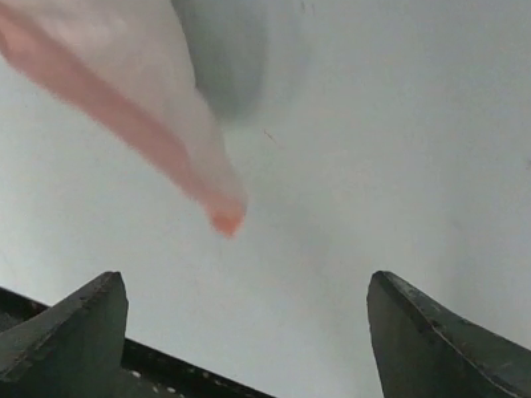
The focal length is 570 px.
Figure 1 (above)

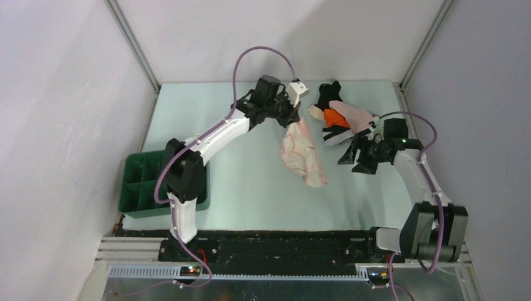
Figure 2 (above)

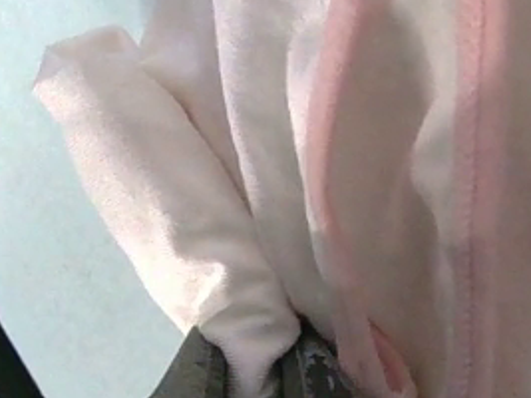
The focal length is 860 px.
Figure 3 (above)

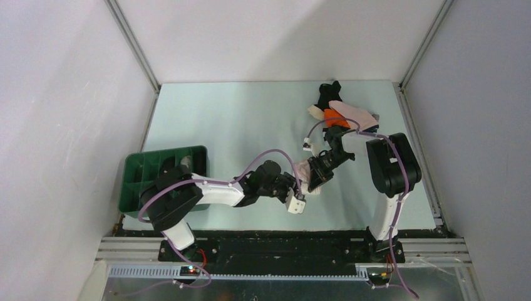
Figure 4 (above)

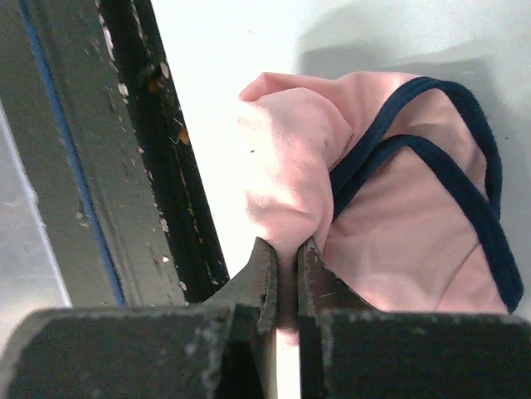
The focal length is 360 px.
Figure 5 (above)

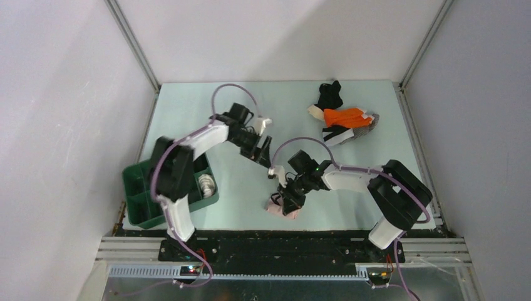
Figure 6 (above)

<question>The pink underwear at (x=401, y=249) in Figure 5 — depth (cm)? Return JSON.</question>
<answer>{"estimate_cm": 12.2}</answer>
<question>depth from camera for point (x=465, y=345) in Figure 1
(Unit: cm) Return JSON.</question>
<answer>{"estimate_cm": 9.4}</answer>
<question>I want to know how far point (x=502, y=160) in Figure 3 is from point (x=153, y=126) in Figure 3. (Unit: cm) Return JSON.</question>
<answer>{"estimate_cm": 5.1}</answer>
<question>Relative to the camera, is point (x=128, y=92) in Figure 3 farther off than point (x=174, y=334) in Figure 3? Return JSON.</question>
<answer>{"estimate": false}</answer>
